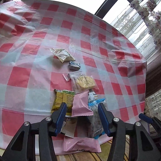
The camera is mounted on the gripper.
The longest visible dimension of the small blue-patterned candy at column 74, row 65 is 3.6 cm.
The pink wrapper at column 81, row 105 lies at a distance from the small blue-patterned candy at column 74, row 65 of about 13.6 cm.
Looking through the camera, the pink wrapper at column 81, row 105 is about 12.9 cm away.
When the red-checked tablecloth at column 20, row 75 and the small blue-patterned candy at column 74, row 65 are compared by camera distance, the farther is the small blue-patterned candy.
